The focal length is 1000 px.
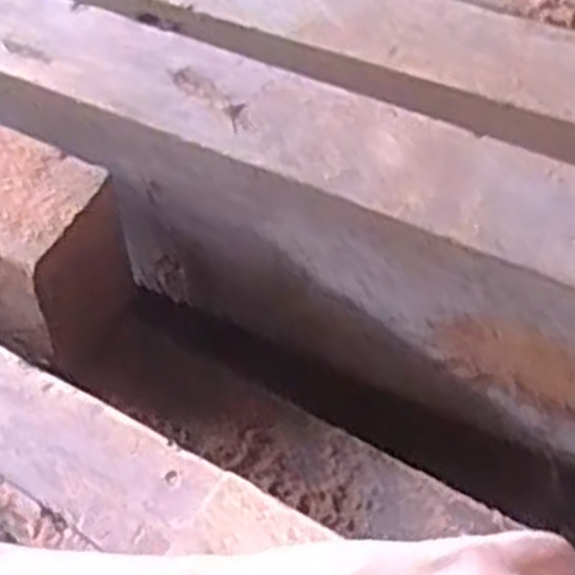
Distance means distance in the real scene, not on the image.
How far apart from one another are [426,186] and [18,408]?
16.6cm

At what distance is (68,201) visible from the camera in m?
0.398

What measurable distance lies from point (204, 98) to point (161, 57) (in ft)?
0.102

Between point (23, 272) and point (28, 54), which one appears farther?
point (28, 54)

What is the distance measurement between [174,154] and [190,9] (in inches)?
3.04

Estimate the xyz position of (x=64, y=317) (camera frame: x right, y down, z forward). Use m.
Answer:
(-0.091, 0.012, 0.410)

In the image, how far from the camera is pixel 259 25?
1.413ft

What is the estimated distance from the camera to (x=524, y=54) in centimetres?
40.8

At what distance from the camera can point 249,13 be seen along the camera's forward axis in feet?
1.430

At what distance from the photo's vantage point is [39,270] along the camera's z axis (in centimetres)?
38.4

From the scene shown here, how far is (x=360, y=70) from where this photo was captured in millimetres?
410

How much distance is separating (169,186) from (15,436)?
13.8 centimetres

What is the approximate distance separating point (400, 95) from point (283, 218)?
6.9 cm

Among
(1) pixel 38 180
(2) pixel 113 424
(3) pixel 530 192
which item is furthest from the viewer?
(1) pixel 38 180

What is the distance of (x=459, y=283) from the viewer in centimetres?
37.7

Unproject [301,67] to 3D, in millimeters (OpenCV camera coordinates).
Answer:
(6, -91, 412)

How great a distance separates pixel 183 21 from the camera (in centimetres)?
43.9

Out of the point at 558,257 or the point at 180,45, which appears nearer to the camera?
the point at 558,257

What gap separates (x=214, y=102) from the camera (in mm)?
407

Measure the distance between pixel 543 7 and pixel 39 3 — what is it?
0.223 meters

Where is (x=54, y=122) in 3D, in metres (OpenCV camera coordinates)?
(-0.103, -0.073, 0.438)

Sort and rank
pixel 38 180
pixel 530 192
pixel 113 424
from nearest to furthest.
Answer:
1. pixel 113 424
2. pixel 530 192
3. pixel 38 180
